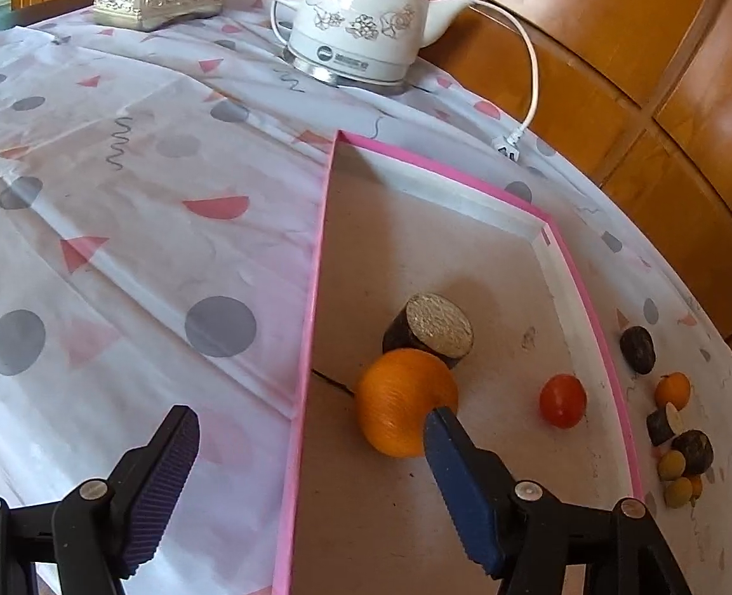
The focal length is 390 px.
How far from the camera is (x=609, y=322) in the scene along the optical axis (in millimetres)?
307

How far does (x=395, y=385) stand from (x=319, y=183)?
0.161 meters

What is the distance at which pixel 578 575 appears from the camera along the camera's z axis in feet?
0.474

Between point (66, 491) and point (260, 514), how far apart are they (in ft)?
0.238

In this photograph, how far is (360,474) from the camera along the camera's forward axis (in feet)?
0.457

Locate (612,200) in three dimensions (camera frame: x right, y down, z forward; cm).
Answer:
(34.1, -13.1, 44.5)

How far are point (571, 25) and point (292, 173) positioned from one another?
420 millimetres

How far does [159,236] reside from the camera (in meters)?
0.171

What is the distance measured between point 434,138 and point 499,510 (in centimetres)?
31.4

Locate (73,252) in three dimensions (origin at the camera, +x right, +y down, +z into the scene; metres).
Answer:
(-0.136, -0.023, 0.145)

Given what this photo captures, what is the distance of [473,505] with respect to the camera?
0.077 meters

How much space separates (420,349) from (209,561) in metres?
0.114

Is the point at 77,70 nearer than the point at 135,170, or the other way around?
the point at 135,170

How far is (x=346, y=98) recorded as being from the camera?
0.334m

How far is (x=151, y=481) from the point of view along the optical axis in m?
0.069

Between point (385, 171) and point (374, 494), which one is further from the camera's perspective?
point (385, 171)

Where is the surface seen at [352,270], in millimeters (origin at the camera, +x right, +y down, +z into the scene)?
(-7, -14, 203)

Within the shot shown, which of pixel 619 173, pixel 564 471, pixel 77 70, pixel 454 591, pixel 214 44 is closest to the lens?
pixel 454 591

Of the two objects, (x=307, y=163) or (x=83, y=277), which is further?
(x=307, y=163)

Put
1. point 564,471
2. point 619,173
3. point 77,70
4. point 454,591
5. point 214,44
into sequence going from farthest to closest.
1. point 619,173
2. point 214,44
3. point 77,70
4. point 564,471
5. point 454,591

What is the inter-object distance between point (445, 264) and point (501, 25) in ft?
1.270

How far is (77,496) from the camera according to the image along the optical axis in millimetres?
56

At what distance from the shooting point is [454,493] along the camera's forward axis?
88mm
